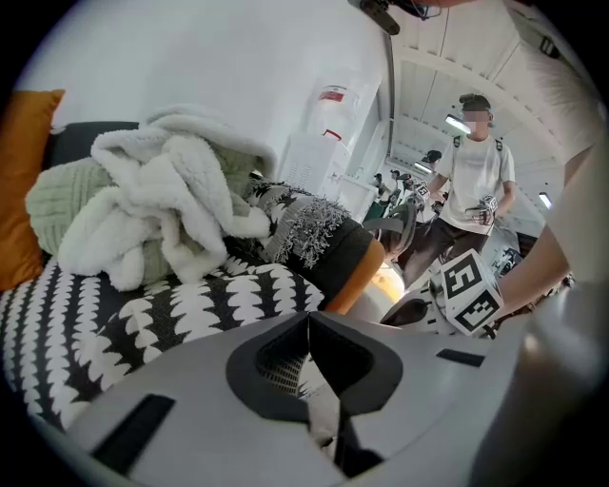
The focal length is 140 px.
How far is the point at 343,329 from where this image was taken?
0.249 ft

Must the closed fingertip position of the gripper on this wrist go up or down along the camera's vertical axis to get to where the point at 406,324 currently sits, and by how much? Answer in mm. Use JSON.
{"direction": "down", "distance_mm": 78}

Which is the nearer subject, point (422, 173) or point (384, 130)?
point (384, 130)

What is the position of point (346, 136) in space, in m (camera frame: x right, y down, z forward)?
(0.239, -0.616, 0.707)

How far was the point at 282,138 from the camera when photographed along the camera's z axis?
679 millimetres

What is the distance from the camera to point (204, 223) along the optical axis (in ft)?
0.64

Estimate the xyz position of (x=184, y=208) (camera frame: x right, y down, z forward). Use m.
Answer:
(-0.161, -0.045, 0.155)

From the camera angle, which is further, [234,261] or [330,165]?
[330,165]

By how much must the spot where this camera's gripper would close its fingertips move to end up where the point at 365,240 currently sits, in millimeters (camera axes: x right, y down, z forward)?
(101, -57, 139)

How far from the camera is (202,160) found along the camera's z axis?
18.2 centimetres

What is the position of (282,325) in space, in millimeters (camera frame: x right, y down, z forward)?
(-15, 54, 84)

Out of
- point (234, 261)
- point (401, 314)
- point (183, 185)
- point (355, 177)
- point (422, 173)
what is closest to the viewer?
point (183, 185)

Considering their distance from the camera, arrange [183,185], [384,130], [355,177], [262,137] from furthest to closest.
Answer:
[384,130] → [355,177] → [262,137] → [183,185]

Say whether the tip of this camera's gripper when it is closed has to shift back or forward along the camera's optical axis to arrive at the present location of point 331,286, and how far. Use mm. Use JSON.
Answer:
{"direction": "forward", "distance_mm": 162}

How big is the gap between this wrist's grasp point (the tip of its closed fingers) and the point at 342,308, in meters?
0.22

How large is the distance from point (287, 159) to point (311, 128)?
225 millimetres

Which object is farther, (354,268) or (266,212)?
(266,212)

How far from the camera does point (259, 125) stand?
531 millimetres

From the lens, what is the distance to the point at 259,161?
0.32 meters

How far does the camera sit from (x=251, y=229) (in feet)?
0.87

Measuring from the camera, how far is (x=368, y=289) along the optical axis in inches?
18.52

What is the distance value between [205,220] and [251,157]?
171mm

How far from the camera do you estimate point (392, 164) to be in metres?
4.61

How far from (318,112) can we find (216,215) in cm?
80.6

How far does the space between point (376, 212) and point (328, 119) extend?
2.28 meters

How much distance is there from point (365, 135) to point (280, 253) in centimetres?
314.7

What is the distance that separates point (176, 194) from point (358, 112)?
6.121ft
